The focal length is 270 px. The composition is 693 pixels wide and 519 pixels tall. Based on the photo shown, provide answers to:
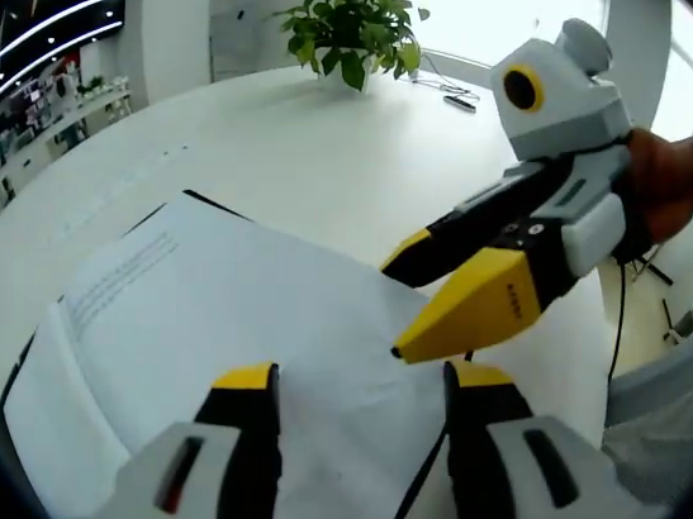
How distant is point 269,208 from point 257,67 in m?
3.016

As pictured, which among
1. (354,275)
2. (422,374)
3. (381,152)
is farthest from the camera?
(381,152)

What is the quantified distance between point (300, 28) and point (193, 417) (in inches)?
29.97

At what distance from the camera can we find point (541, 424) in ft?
0.165

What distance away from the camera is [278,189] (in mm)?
269

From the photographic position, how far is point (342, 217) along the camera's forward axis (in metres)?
0.243

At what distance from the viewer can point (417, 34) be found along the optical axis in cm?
154.0

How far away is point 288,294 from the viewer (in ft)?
0.558

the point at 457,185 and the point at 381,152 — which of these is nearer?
the point at 457,185

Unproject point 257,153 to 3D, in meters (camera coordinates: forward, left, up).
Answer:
(0.327, 0.122, 0.141)

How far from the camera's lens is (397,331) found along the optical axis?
0.490ft

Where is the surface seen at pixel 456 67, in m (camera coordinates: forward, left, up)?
(1.564, -0.851, 1.501)

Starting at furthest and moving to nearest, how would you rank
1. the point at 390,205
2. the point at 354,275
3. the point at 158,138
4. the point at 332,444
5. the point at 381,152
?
the point at 158,138, the point at 381,152, the point at 390,205, the point at 354,275, the point at 332,444

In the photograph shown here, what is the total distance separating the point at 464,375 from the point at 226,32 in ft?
11.837

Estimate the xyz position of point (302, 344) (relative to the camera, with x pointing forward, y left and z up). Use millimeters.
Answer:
(146, 26, -49)

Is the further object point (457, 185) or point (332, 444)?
point (457, 185)

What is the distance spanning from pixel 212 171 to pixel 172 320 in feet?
0.704

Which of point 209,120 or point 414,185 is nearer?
point 414,185

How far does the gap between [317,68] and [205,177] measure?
0.431 meters

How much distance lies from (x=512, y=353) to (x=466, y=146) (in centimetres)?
37.8

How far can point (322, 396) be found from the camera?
126 millimetres

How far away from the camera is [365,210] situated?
0.252 m

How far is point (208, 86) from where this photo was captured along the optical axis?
2.390 feet
